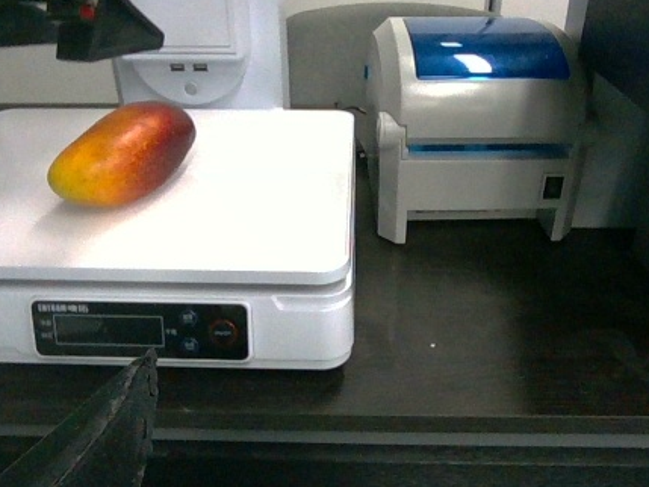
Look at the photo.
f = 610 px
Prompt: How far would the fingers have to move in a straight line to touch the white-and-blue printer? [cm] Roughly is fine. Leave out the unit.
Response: 41

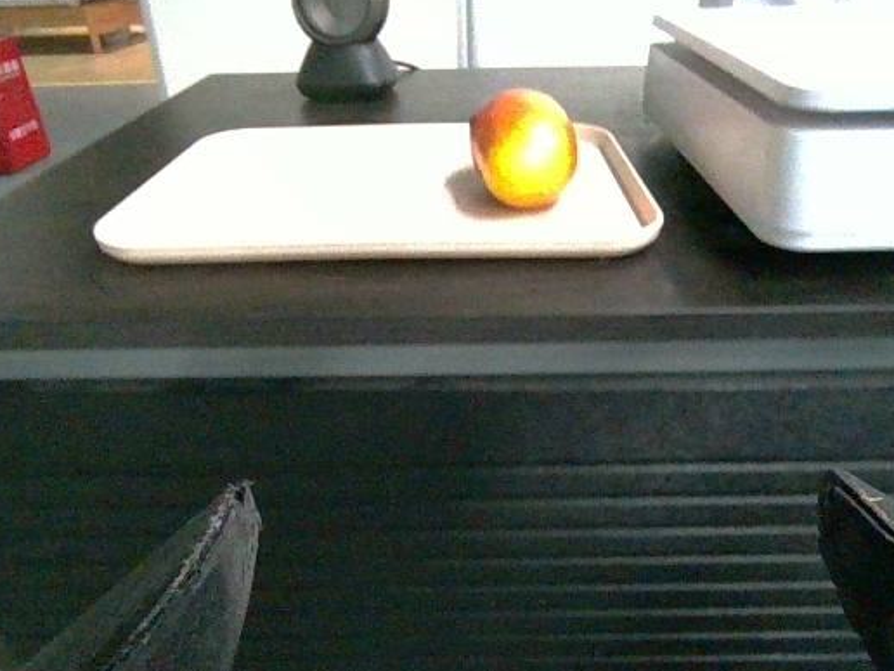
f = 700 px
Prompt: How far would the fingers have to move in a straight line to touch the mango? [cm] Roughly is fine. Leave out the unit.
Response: 31

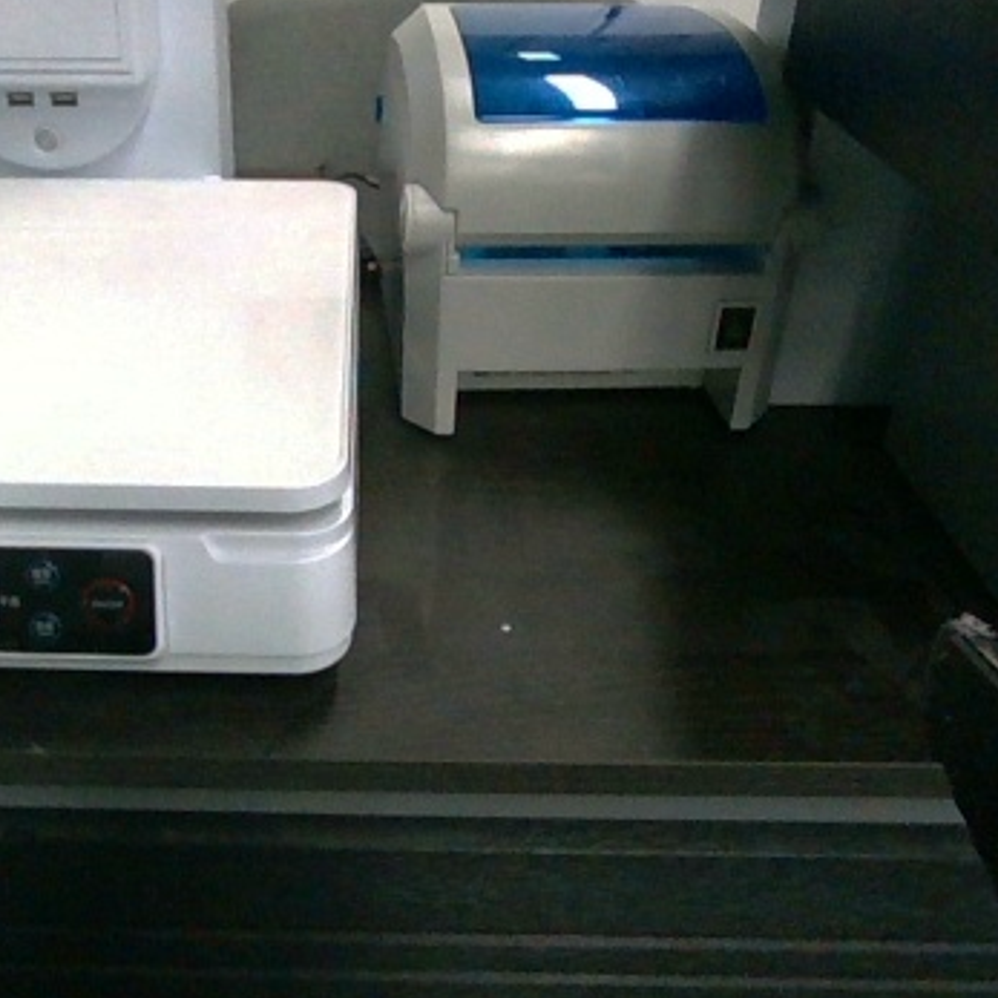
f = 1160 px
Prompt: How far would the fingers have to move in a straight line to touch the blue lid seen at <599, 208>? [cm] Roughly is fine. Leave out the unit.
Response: 42

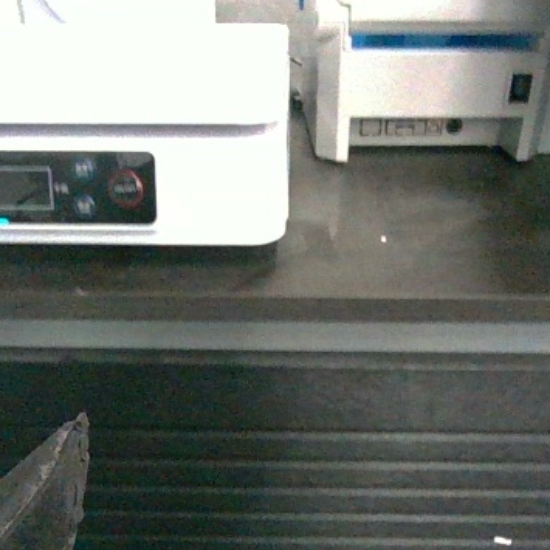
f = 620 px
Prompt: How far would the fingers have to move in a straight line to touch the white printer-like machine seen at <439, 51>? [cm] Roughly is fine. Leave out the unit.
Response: 41

